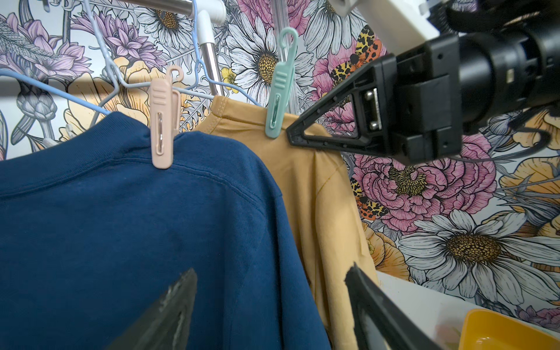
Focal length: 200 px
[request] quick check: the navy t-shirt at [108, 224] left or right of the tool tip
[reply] From what I can see, left.
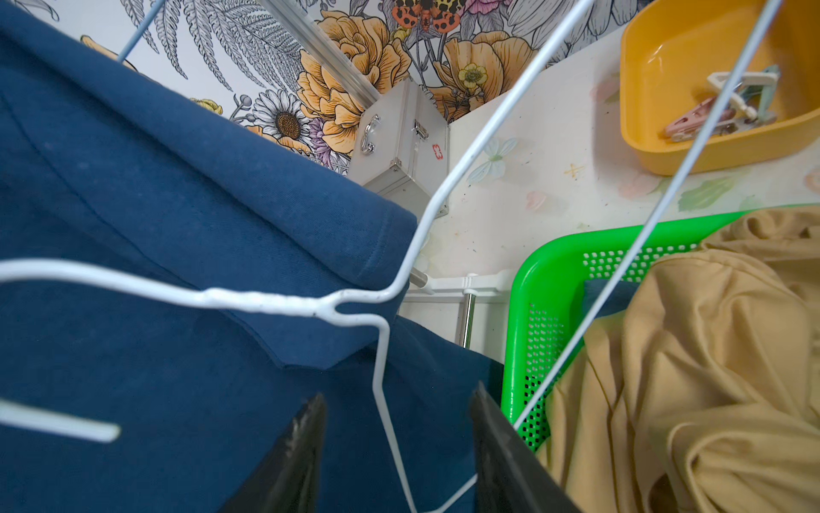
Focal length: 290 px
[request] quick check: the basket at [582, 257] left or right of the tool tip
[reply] From what I can see, right.
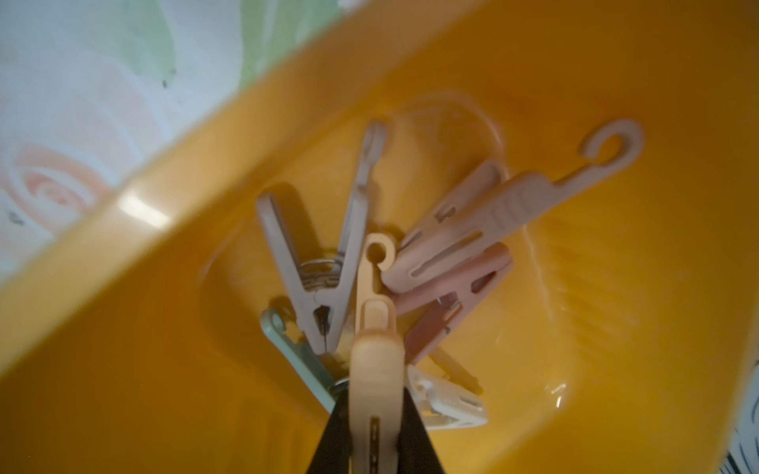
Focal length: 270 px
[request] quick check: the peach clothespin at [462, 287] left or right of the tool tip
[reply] From what I can see, right.
